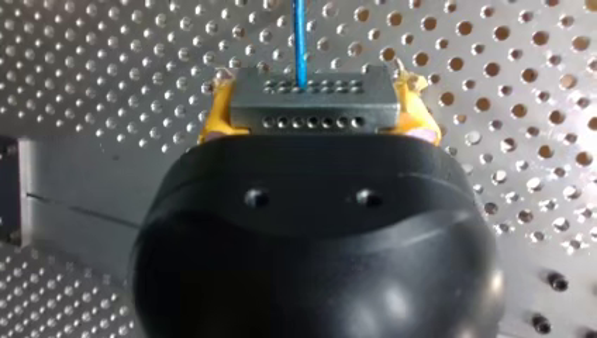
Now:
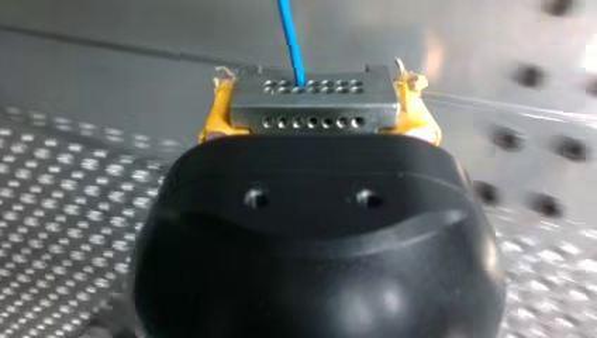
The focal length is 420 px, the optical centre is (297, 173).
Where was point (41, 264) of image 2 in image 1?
out of view
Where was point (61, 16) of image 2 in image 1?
hidden
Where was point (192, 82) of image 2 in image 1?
hidden
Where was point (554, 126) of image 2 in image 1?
out of view
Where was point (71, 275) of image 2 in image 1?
out of view
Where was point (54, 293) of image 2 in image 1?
out of view
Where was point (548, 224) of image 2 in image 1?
out of view
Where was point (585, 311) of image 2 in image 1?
out of view
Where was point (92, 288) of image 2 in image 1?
out of view
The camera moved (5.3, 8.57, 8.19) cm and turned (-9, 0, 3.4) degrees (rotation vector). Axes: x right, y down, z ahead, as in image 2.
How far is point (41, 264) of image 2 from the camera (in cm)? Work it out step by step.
In image 1: out of view, so can't triangulate
Depth by eye ≈ 34.2 cm
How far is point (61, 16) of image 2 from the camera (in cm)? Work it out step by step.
In image 1: hidden, so can't triangulate
Depth by eye ≈ 25.1 cm
